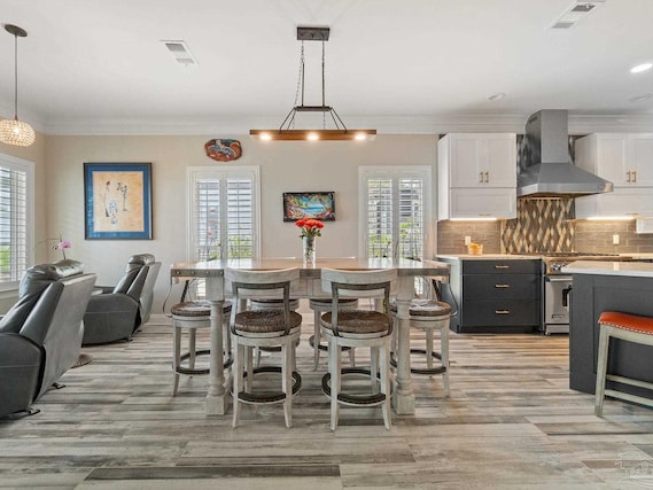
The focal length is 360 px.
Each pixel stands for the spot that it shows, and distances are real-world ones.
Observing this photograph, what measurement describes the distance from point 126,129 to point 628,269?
5.85 meters

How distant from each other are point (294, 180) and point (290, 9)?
261 cm

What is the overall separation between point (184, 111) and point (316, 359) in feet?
12.2

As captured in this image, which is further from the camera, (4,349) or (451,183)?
(451,183)

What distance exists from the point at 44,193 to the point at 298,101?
387 cm

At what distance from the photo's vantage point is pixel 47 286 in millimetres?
2315

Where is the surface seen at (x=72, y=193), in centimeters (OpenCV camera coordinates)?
(-367, -74, 502)

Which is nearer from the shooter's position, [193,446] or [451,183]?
[193,446]

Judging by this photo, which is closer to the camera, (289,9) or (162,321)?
(289,9)

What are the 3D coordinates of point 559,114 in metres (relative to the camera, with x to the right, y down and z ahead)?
(3.03, -1.70, 4.79)

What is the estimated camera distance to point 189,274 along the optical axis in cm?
237

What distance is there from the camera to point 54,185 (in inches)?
197

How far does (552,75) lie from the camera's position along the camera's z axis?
391 centimetres

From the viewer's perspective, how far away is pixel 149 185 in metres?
5.03

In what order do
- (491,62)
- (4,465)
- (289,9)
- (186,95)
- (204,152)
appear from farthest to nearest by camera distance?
(204,152) → (186,95) → (491,62) → (289,9) → (4,465)

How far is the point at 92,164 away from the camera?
4.98 metres

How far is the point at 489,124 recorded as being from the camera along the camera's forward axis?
5.19 metres

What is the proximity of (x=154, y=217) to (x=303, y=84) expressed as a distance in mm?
2907

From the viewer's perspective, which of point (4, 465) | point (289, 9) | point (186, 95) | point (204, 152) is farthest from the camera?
point (204, 152)

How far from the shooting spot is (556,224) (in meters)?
5.22

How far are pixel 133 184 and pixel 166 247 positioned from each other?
1.01m

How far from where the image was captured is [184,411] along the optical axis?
8.15ft

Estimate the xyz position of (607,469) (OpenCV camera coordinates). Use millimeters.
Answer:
(1480, 1187, 1951)
